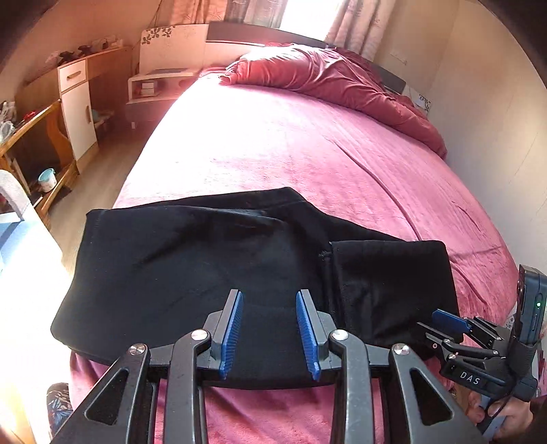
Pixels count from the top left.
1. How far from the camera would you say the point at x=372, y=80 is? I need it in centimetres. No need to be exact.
124 cm
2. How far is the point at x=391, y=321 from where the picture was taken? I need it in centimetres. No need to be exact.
21 cm
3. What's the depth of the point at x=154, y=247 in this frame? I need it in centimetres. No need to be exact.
23 cm
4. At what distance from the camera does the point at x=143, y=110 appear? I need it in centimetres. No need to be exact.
110 cm
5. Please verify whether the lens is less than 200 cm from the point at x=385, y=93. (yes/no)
yes
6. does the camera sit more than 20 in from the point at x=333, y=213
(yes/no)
no
